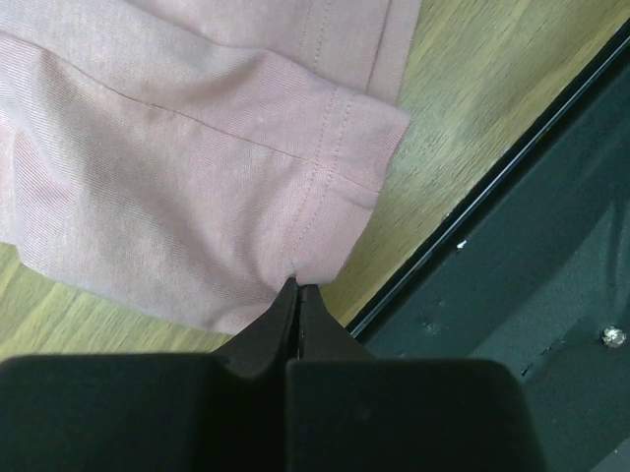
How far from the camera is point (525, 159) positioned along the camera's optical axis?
146 mm

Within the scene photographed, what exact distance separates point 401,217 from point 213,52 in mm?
90

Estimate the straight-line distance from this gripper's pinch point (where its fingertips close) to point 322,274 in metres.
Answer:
0.011

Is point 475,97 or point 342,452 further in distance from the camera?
point 475,97

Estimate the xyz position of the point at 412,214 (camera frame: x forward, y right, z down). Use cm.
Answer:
(14.9, 3.7, -1.0)

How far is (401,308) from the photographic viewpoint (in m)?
0.158

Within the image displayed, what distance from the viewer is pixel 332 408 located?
0.100ft

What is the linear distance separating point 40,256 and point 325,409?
15.2 centimetres

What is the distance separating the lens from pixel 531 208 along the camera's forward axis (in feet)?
0.492

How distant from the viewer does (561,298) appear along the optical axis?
158 mm

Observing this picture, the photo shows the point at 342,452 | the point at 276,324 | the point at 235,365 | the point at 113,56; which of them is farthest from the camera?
the point at 113,56

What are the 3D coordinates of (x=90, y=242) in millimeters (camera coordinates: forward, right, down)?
(140, -83, 1)

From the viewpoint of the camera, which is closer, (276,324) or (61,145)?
(276,324)

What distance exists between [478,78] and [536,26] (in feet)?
0.086

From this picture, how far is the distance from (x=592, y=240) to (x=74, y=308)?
0.209m

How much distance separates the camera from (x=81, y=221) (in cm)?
13.8

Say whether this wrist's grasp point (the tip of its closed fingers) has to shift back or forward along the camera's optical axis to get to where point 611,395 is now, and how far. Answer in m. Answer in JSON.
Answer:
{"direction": "forward", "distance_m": 0.018}

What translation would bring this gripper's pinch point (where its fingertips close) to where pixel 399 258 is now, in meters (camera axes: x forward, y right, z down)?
(0.004, 0.039, -0.012)

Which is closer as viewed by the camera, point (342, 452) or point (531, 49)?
point (342, 452)

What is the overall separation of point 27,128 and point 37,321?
7.5 cm

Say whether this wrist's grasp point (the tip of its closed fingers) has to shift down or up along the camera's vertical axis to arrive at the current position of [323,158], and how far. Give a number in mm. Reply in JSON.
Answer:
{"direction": "up", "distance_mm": 48}

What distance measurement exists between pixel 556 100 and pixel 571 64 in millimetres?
13

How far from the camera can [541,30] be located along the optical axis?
0.135 metres

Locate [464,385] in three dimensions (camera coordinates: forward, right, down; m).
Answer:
(0.032, 0.012, 0.012)

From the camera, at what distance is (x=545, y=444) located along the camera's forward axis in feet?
0.566

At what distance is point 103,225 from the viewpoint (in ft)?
0.456

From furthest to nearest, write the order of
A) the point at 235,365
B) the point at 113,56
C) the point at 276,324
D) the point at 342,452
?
the point at 113,56, the point at 276,324, the point at 235,365, the point at 342,452
